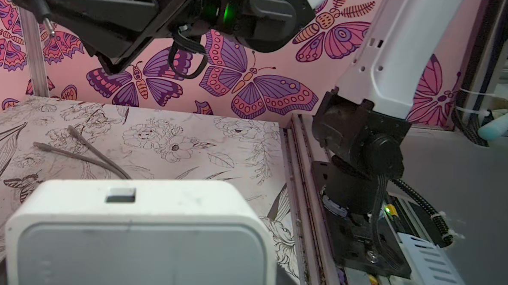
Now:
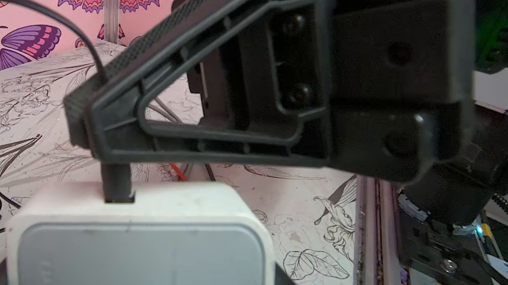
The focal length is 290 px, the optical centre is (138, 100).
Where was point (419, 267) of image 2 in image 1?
[351, 264]
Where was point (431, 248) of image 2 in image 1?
[356, 242]
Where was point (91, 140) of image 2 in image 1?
moved
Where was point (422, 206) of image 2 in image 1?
[341, 203]
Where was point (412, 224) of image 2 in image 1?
[338, 223]
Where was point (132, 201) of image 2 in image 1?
moved
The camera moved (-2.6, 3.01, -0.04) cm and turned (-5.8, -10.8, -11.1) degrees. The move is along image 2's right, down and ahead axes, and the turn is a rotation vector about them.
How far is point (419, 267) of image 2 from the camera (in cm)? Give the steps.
Match in image 1: (351, 264)
Lens distortion: small, but non-square pixels can throw off triangulation
Depth ≈ 29.5 cm
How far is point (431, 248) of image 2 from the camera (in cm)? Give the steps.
Match in image 1: (356, 242)
Lens distortion: small, but non-square pixels can throw off triangulation
Depth ≈ 30.9 cm
